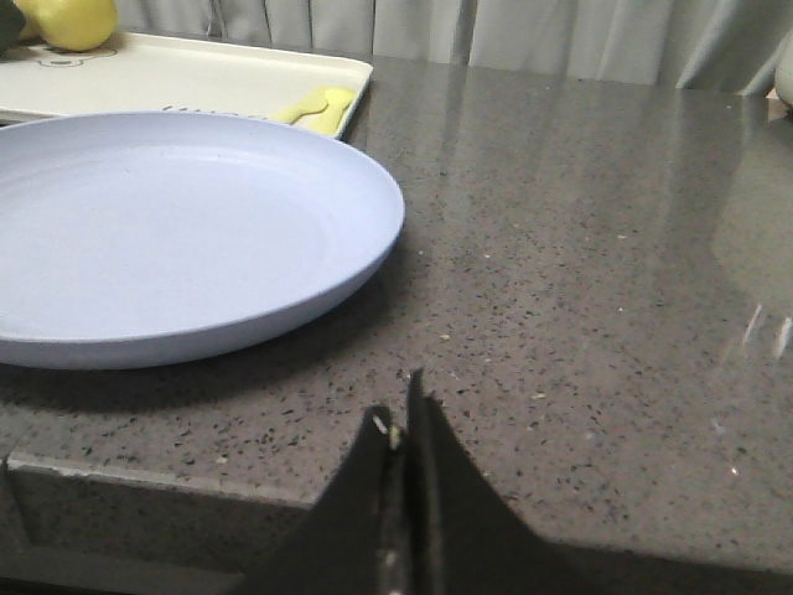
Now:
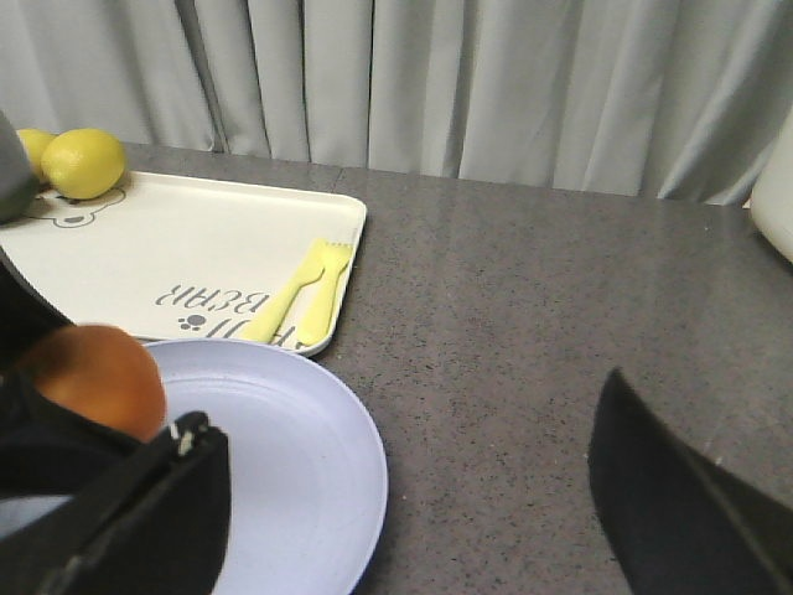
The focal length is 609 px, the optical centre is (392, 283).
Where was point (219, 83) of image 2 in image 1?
out of view
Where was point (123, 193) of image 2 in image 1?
[114, 51]
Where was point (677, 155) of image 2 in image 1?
[697, 38]
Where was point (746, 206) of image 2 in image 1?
[770, 95]
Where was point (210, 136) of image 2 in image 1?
[207, 16]
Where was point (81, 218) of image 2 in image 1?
[68, 62]
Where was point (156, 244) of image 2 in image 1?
[147, 81]
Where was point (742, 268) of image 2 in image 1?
[771, 132]
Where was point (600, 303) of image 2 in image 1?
[624, 145]
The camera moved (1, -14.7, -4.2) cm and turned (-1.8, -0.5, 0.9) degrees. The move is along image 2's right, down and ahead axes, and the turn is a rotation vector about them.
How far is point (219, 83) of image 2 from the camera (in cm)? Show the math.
Same point in image 1: out of view, so can't triangulate
Depth by eye ≈ 70.5 cm
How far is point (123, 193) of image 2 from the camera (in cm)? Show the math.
Same point in image 1: (114, 51)
Lens distortion: small
Without the rotation = (114, 51) rotated by (1.8, 0.5, -0.9) degrees = (113, 34)
Shift in y = 34 - 193 = -159 px
Pixels from centre = 34 - 283 = -249 px
Depth = (focal length · move down - pixels from centre · move ahead) / shift = (609 · (-14.7) - (-249) · (-4.2)) / (-159) = (-8952.3 - 1045.8) / (-159) = -9998.1 / (-159) = 62.9 cm
